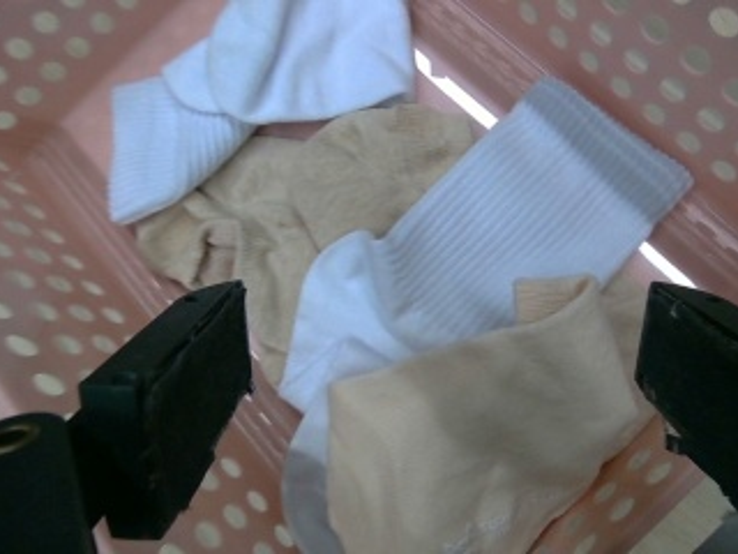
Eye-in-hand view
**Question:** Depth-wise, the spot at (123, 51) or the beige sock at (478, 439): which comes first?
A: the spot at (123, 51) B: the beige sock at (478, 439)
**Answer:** B

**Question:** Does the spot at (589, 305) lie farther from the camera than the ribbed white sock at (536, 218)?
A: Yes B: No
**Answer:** B

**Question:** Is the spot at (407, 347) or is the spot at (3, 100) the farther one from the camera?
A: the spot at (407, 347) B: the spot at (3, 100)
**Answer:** B

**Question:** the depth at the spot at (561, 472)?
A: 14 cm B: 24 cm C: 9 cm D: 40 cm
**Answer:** A

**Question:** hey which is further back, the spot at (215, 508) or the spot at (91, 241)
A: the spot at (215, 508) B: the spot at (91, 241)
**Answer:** B

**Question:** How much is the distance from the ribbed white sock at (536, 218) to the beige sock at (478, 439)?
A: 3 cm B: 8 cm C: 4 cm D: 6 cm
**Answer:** B

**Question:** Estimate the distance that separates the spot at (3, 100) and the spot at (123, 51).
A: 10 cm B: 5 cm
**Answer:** B

